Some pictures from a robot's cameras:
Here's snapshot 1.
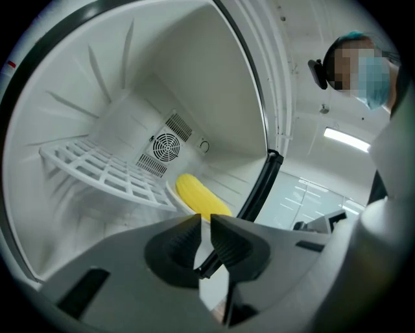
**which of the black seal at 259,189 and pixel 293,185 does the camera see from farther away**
Pixel 293,185.

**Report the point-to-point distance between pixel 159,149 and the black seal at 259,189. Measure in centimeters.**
30.8 centimetres.

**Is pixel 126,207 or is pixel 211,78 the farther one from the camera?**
Pixel 126,207.

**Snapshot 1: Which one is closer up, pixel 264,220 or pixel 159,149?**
Pixel 159,149.

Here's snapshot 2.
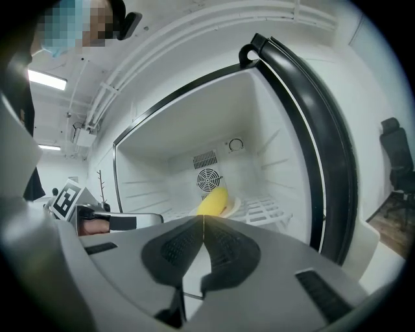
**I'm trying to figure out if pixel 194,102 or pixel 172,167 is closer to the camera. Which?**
Pixel 194,102.

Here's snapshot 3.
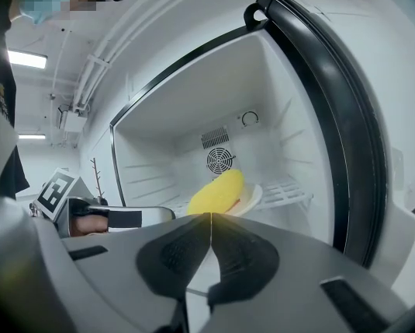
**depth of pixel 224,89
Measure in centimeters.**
21.4 centimetres.

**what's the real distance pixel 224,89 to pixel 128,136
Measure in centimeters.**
27.2 centimetres.

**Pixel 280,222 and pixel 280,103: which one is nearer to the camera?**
Pixel 280,103.

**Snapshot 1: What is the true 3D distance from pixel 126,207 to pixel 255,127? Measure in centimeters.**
41.0 centimetres.

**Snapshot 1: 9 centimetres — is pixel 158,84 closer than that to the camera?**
No.

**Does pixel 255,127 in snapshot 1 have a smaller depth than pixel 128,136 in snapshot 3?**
Yes.

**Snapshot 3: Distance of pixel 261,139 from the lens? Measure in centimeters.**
29.8 centimetres.

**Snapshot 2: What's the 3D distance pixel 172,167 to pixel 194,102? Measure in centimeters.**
28.9 centimetres.

